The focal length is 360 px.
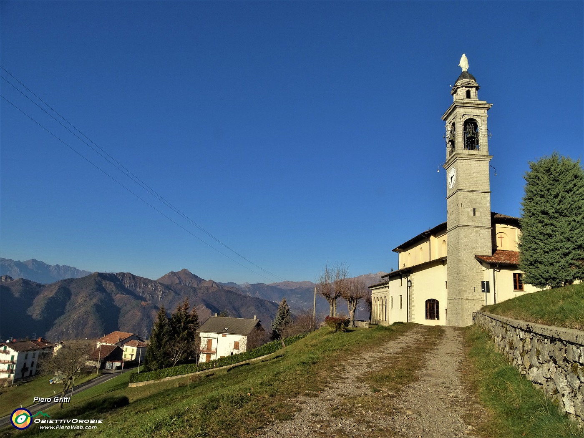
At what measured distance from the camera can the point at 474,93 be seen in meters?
32.3

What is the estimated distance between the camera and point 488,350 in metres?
13.6

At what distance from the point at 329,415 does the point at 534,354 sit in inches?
194

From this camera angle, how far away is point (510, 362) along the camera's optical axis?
1045cm

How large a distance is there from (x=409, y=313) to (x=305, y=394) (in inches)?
1155

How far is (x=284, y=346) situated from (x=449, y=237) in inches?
714

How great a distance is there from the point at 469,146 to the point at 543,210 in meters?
10.8

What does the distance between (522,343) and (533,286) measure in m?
21.5

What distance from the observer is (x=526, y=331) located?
30.4 feet

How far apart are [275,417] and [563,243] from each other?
2212cm

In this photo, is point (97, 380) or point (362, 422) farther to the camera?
point (97, 380)

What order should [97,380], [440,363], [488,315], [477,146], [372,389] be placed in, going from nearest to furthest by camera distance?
[372,389] → [440,363] → [488,315] → [477,146] → [97,380]

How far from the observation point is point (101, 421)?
12297 millimetres

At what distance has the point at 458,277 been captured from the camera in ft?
94.1

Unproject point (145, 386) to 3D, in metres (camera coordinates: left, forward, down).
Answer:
(14.00, 34.34, 16.00)

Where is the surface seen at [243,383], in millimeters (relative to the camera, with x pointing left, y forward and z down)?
(1507, 11219, 5160)

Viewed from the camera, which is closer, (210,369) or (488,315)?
(488,315)

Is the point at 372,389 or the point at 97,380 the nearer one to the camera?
the point at 372,389

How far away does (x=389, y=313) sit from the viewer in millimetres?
43500

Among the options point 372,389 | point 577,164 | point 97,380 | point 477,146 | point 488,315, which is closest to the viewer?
point 372,389

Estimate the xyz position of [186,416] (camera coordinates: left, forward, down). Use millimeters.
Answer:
(2283, 7742, 4254)

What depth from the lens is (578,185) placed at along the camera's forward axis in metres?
22.1

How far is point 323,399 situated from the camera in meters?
8.73
